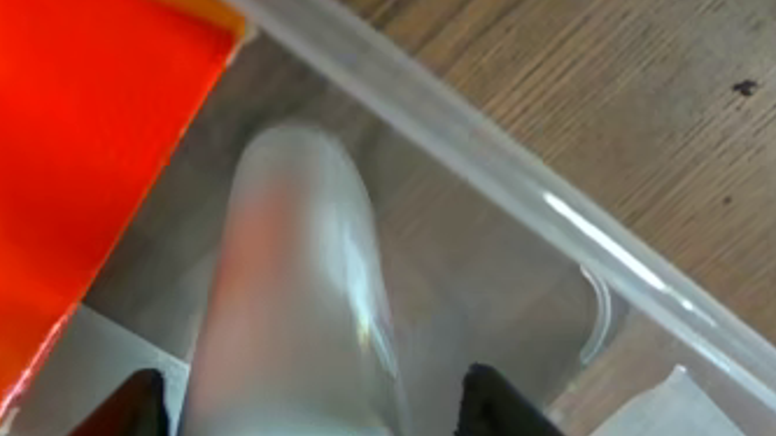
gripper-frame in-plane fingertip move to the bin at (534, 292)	Right 5.7cm, then down 5.4cm.
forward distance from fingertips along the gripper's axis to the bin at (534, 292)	9.3cm.
